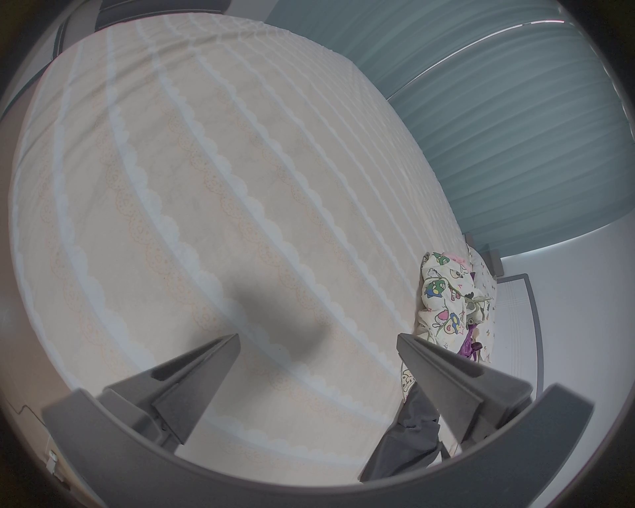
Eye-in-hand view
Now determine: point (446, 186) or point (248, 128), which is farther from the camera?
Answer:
point (446, 186)
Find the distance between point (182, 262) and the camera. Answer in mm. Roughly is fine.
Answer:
111
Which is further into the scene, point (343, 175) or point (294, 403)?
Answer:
point (343, 175)
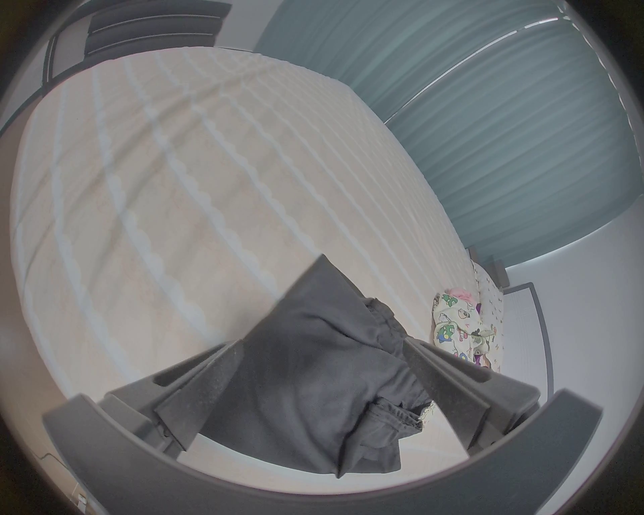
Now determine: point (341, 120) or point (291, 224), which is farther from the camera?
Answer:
point (341, 120)
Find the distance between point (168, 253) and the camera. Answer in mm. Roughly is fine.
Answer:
127
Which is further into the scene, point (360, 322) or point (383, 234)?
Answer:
point (383, 234)
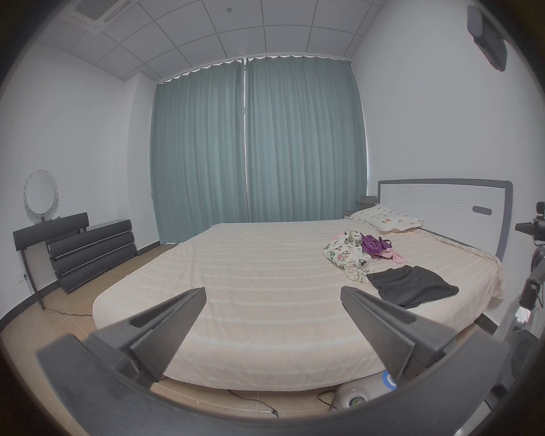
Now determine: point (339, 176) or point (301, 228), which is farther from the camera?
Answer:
point (339, 176)
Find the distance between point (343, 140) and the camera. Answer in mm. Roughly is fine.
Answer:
1749
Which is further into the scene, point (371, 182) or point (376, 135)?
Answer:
point (371, 182)
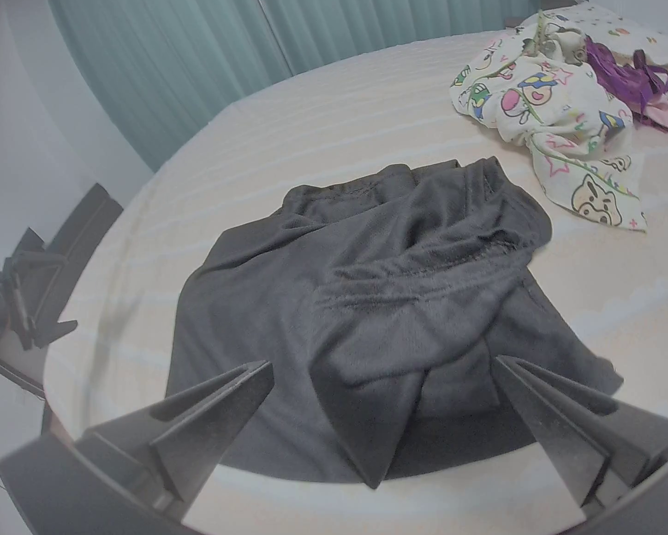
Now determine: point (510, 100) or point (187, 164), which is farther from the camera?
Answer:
point (187, 164)
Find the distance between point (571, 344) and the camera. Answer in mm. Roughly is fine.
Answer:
81
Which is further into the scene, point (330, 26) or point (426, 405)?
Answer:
point (330, 26)
